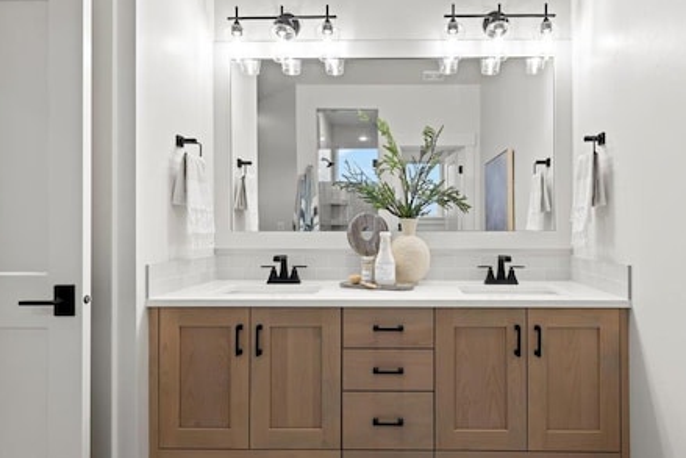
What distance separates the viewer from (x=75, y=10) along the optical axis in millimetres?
2026

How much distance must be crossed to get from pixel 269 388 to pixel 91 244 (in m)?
0.85

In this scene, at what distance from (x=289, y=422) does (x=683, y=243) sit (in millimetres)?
1543

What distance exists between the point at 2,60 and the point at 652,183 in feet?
7.35

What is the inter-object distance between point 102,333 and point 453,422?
1.35 metres

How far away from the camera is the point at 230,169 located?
3063 mm

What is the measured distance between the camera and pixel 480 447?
2.20 metres

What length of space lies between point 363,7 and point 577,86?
3.79 feet

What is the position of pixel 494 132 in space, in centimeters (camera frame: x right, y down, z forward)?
(77, -49, 290)

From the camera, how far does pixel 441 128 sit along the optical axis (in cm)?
293

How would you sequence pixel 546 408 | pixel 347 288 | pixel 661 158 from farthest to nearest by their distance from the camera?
1. pixel 347 288
2. pixel 546 408
3. pixel 661 158

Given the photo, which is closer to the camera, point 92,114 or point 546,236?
point 92,114

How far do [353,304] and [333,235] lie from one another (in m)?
0.79

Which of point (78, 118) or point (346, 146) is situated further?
point (346, 146)

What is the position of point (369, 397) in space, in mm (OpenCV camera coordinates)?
(106, 651, 2249)

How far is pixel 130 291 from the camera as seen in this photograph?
2230mm

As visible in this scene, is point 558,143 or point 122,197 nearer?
point 122,197

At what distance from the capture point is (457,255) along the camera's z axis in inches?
115

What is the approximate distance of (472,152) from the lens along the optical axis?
9.52ft

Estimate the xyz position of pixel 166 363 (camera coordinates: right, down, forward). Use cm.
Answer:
(-68, 52, 232)

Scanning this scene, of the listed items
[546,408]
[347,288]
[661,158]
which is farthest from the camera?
[347,288]

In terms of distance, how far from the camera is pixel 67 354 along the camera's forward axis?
201 centimetres

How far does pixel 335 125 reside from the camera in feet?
9.86
